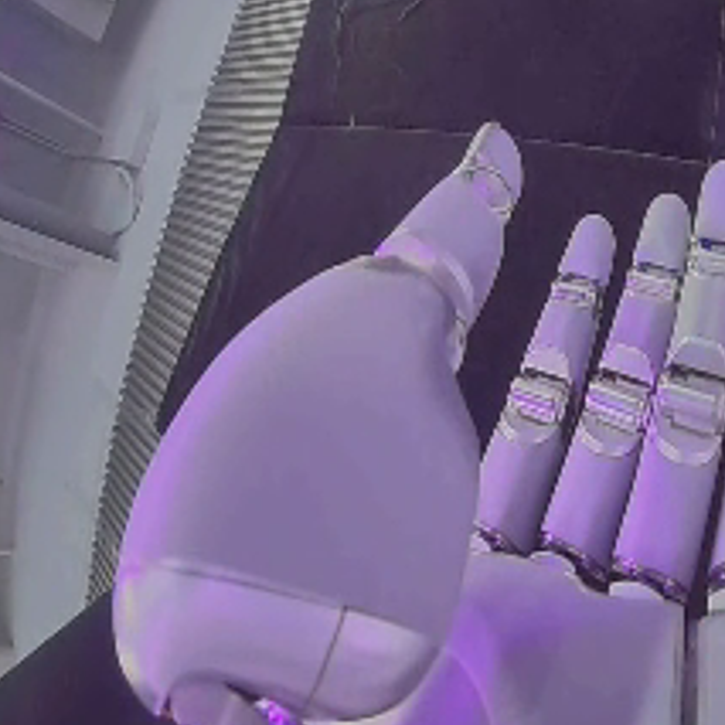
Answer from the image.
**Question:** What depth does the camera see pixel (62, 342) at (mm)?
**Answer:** 1913 millimetres.

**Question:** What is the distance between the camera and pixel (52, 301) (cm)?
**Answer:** 196.1 centimetres.

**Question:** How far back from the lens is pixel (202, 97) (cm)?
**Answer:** 152.9 centimetres.

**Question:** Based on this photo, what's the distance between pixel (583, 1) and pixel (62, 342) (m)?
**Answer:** 2.229 metres.

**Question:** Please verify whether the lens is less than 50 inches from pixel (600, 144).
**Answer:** Yes.

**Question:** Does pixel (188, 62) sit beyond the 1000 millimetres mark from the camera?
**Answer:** Yes.

